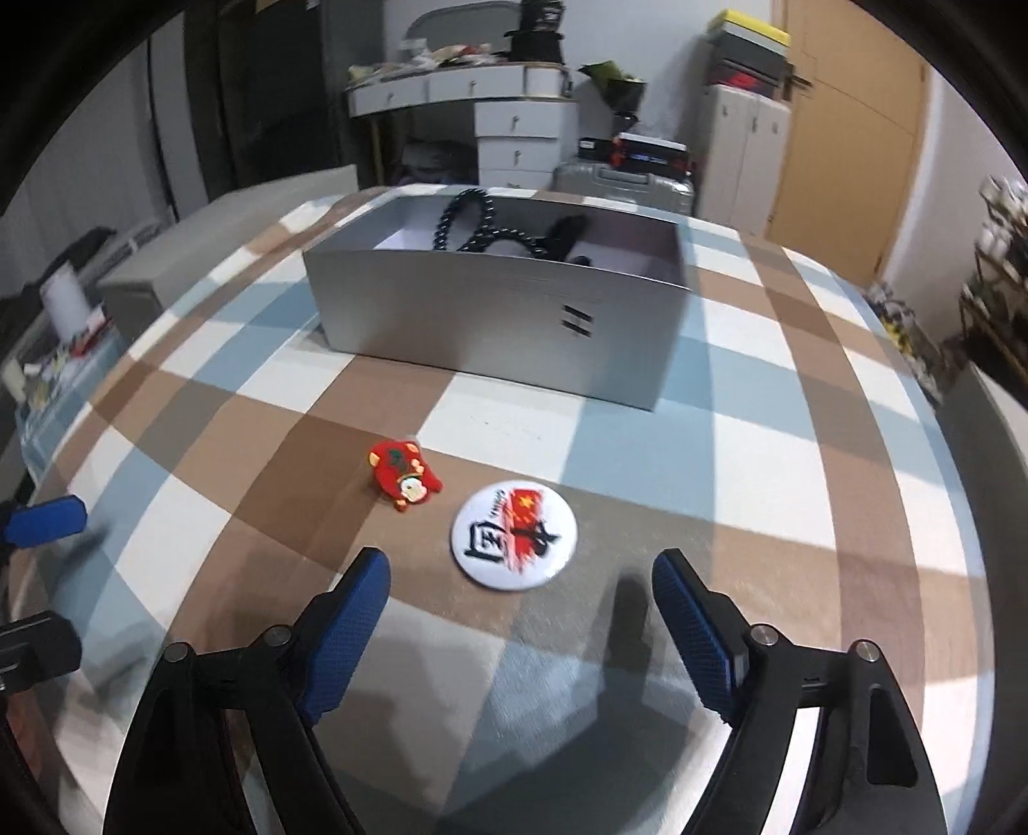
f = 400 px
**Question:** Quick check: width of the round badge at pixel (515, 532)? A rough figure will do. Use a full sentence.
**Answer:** To grasp the round badge at pixel (515, 532), the gripper must open about 0.04 m.

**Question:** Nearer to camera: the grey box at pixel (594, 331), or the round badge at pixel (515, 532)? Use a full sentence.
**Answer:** Comparing how far the grey box at pixel (594, 331) and the round badge at pixel (515, 532) are from the camera, the nearer is the round badge.

